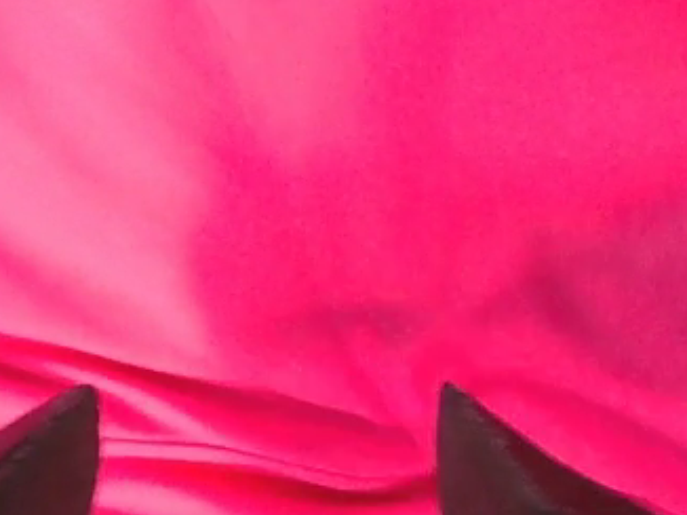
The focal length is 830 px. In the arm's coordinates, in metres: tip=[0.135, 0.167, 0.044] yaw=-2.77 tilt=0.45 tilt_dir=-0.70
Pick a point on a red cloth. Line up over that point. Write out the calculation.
Red cloth: at (260, 123)
Spot straight below the gripper: (306, 320)
Error right in the picture ≈ -0.009 m
Error up in the picture ≈ 0.042 m
Picture right, in the arm's axes = (cos(yaw), sin(yaw)) = (cos(-2.77), sin(-2.77)) = (-0.932, -0.363)
Picture up, in the arm's axes = (-sin(yaw), cos(yaw)) = (0.363, -0.932)
Move = error right × picture right + error up × picture up = -0.009 × (-0.932, -0.363) + 0.042 × (0.363, -0.932) = (0.024, -0.036) m
Goal = tip + move = (0.135, 0.167) + (0.024, -0.036) = (0.159, 0.131) m
Length of the move = √(0.024² + (-0.036)²) = 0.043 m
Lined up to begin with (within 0.02 m)? 0.043 ≥ 0.02, so no
